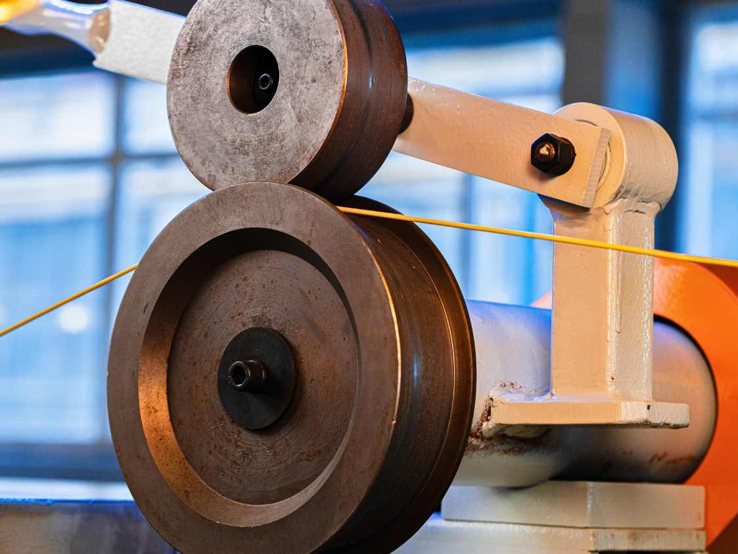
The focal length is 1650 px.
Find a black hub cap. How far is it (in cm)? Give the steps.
Position in the image: (256, 377)
Edges: (250, 429), (261, 327)
Size in the image = √((261 − 250)² + (429 − 327)²) = 103 px
Actual size ≈ 5.2 cm
Distance = focal length × actual size ÷ size in the image = 1650 × 5.2 ÷ 103 = 83.3 cm
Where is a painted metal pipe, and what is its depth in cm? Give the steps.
Position in the image: (580, 445)
Edges: (477, 397), (714, 427)
Size in the image = √((714 − 477)² + (427 − 397)²) = 239 px
Actual size ≈ 15.0 cm
Distance = focal length × actual size ÷ size in the image = 1650 × 15.0 ÷ 239 = 103.6 cm
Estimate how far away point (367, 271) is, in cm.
79.8
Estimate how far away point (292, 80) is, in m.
0.852
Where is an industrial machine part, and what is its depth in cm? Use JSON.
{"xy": [340, 377], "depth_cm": 82.1}
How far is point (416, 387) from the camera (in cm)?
79.7
